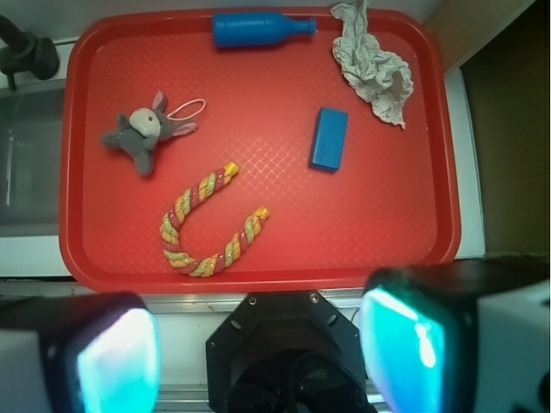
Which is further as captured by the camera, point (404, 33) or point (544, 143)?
point (404, 33)

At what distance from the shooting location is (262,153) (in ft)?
0.951

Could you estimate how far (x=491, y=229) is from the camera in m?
0.286

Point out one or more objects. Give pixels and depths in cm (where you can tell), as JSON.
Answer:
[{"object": "multicolored rope", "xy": [173, 243]}, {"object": "red tray", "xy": [258, 86], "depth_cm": 29.6}, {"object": "blue bottle", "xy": [258, 30], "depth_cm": 28.2}, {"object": "white wrinkly cloth", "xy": [372, 64], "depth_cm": 28.7}, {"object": "blue block", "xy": [330, 138], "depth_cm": 27.9}, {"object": "grey plush toy", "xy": [142, 132], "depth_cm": 25.3}]

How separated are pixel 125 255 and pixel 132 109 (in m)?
0.151

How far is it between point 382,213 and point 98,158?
298mm

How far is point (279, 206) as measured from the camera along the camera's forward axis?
0.286 meters

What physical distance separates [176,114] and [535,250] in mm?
373

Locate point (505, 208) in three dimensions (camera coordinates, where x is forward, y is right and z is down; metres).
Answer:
(0.269, 0.248, -0.002)

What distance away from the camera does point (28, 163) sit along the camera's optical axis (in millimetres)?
287

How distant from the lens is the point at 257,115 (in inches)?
11.54

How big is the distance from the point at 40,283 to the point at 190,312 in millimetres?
163

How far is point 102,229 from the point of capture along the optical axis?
28.1cm

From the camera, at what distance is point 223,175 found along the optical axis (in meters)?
0.273

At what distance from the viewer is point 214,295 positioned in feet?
0.892

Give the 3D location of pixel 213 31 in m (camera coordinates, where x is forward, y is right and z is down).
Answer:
(0.280, -0.049, -0.182)

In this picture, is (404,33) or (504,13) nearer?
(504,13)
